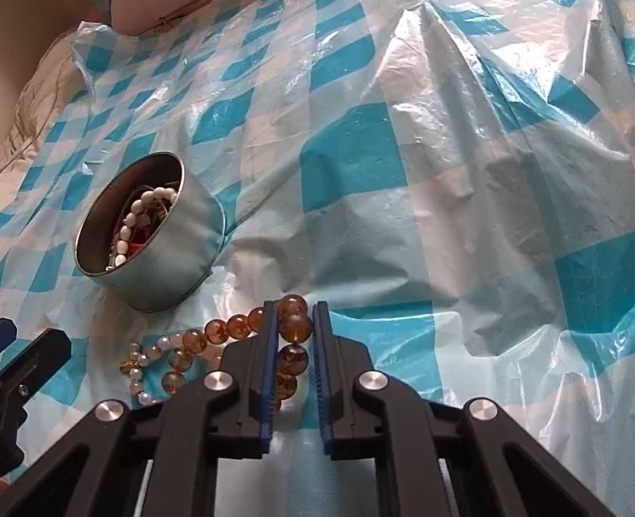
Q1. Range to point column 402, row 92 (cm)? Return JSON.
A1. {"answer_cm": 18}

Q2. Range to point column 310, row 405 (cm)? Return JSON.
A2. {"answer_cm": 12}

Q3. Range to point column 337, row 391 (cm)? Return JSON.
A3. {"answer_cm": 8}

